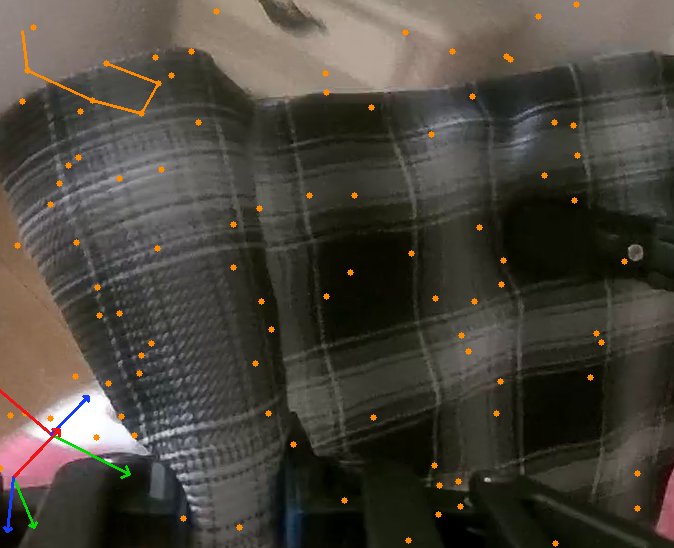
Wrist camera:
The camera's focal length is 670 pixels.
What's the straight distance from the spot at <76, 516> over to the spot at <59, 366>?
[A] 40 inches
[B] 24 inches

[A] 40 inches

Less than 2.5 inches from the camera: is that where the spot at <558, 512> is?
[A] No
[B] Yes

[A] No

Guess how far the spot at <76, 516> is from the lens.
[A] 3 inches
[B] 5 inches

[A] 3 inches

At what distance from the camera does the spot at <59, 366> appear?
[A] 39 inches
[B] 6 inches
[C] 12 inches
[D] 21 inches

[A] 39 inches

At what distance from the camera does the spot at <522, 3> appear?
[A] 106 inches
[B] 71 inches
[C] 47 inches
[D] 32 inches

[C] 47 inches

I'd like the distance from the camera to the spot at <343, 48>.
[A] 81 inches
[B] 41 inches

[B] 41 inches

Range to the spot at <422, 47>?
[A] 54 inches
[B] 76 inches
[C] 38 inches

[C] 38 inches

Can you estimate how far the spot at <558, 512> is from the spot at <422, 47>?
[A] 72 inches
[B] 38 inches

[B] 38 inches

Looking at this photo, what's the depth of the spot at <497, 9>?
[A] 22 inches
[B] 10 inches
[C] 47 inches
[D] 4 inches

[C] 47 inches

